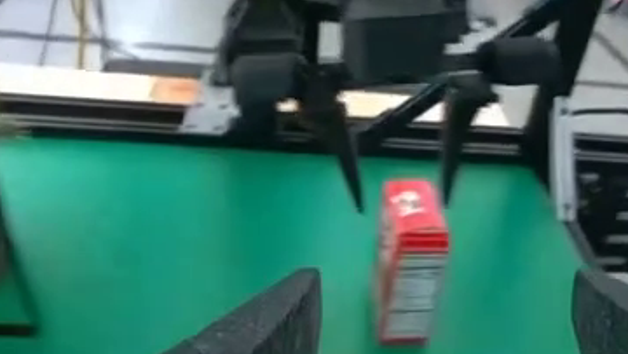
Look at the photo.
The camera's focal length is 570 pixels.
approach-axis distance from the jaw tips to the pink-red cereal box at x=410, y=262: 0.287 meters
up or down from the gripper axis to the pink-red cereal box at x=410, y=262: down
